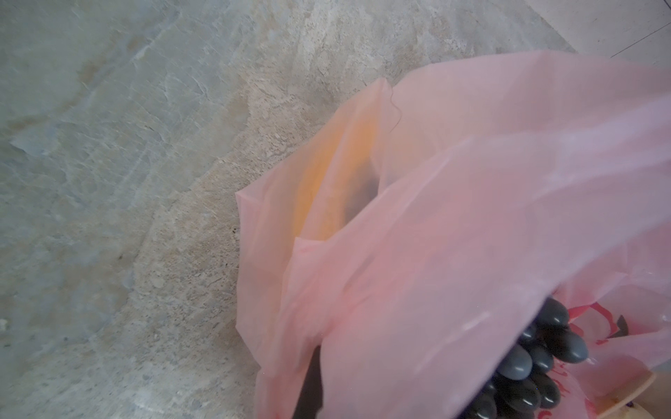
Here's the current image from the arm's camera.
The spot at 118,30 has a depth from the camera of 5 inches.
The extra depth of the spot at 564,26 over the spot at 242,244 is 8 inches.
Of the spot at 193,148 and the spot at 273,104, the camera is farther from the spot at 273,104.
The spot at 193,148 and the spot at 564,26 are 20 inches apart.
